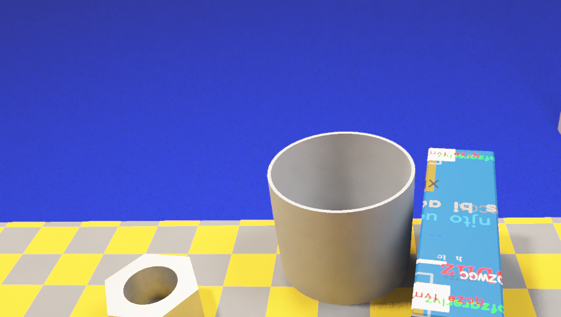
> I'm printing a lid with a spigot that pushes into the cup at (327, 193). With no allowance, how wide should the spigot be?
62 millimeters.
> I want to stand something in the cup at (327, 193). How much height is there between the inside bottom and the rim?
48 millimeters.
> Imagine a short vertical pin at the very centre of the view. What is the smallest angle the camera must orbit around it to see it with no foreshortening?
32°.
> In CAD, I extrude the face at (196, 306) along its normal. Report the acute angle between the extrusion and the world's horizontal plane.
0°.
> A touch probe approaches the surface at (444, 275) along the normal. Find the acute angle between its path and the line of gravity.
0°.
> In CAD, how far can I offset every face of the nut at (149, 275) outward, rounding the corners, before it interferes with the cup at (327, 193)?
41 millimeters.
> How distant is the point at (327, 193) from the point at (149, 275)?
99 millimeters.
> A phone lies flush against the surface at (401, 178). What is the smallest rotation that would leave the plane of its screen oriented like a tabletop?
89°.
